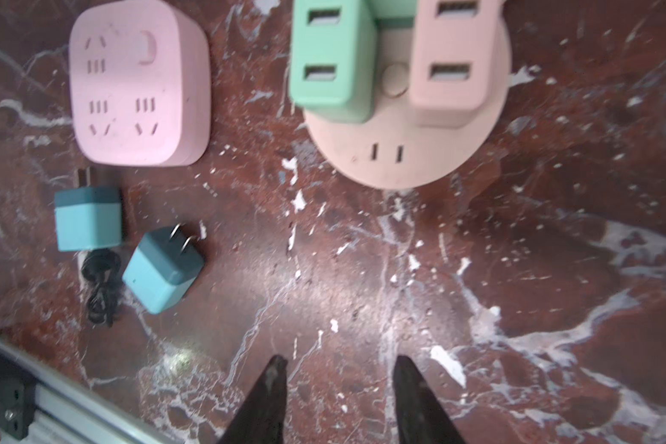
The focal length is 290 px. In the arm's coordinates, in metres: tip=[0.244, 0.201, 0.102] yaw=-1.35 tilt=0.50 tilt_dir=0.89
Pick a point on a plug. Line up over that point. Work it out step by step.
Plug: pixel (165, 264)
Going straight down, the gripper lands at: (380, 275)
Error right in the image ≈ -0.143 m
Error up in the image ≈ 0.001 m
Image right, in the arm's axes = (cos(yaw), sin(yaw)) = (cos(-1.35), sin(-1.35)) = (0.219, -0.976)
Image up, in the arm's axes = (-sin(yaw), cos(yaw)) = (0.976, 0.219)
Move = error right × image right + error up × image up = -0.143 × (0.219, -0.976) + 0.001 × (0.976, 0.219) = (-0.030, 0.140) m
New position = tip + move = (0.244, 0.201) + (-0.030, 0.140) = (0.214, 0.341) m
Distance to move = √((-0.030)² + 0.140²) = 0.143 m
Already lined up (within 0.02 m)? 0.143 ≥ 0.02, so no
